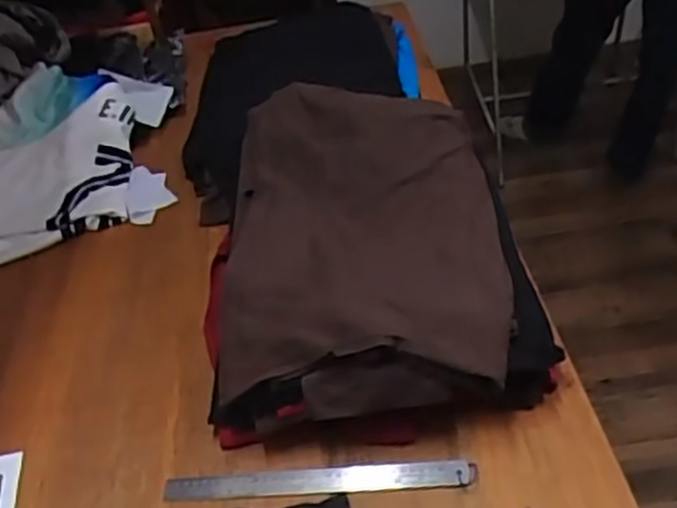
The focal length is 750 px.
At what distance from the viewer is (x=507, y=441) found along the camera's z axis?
80.8cm

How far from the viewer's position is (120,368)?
0.97 meters

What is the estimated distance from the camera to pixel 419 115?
1079 mm

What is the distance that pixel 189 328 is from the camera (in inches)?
40.01

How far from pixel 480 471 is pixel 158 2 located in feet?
4.29

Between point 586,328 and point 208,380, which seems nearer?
point 208,380

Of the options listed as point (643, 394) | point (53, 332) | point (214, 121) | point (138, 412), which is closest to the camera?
point (138, 412)

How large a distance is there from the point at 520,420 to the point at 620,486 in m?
0.12

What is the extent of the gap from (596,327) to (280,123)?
1198mm

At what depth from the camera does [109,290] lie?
1.10 metres

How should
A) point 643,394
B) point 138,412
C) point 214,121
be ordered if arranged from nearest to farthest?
point 138,412, point 214,121, point 643,394

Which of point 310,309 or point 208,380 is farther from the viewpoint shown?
point 208,380

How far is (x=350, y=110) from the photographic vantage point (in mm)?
1069

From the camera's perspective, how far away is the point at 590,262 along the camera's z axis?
209.9 centimetres

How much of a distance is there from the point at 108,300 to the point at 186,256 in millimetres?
127

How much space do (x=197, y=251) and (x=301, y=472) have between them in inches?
17.46

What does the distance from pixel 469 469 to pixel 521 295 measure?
231 millimetres

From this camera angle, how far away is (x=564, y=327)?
190.4 centimetres

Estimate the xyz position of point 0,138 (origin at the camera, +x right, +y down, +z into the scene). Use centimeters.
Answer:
(-56.5, -19.3, 127.8)

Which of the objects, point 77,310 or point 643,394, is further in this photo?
point 643,394

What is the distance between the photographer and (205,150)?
3.949 ft

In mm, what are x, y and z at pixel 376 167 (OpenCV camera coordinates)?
(53, -120, 1034)

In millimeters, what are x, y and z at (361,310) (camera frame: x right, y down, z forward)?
(24, 60, 792)
